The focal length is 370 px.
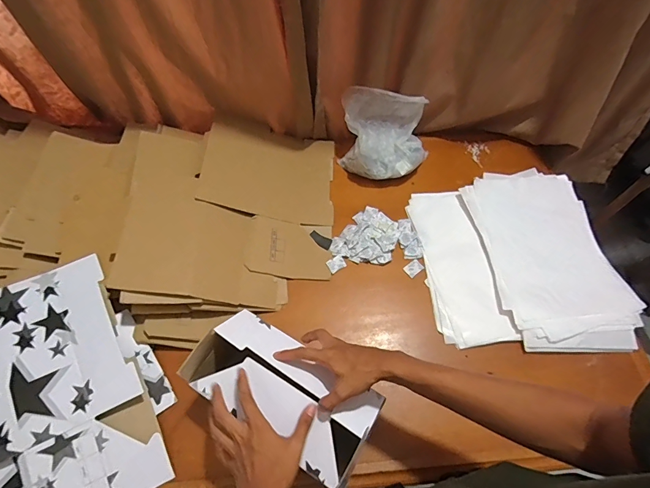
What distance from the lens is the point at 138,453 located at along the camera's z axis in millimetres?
622

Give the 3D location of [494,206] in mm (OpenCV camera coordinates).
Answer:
(397, -89, 876)

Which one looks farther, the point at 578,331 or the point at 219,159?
the point at 219,159

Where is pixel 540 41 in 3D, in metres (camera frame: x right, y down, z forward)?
(0.438, -0.412, 0.759)

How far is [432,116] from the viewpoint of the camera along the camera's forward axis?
0.966m

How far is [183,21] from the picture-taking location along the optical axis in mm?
676

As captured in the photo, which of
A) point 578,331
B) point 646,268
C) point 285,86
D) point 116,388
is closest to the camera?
point 116,388

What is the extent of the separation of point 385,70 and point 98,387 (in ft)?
2.772

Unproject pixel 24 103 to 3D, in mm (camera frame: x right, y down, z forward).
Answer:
(-771, -360, 956)

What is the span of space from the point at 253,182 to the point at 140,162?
238 mm

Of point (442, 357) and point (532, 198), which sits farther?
point (532, 198)

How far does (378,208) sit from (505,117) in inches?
15.89

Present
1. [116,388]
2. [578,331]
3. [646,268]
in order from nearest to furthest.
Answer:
[116,388], [578,331], [646,268]

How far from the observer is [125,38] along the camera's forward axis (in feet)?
2.291

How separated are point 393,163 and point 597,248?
1.583 feet

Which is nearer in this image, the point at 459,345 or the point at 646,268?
the point at 459,345

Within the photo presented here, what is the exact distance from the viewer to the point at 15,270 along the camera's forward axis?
27.85 inches

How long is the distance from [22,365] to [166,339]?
22.5 centimetres

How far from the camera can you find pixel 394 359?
1.665 ft

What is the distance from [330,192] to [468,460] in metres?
0.614

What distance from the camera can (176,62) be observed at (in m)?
0.760

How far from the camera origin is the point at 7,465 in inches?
23.48

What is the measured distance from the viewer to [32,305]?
2.188ft
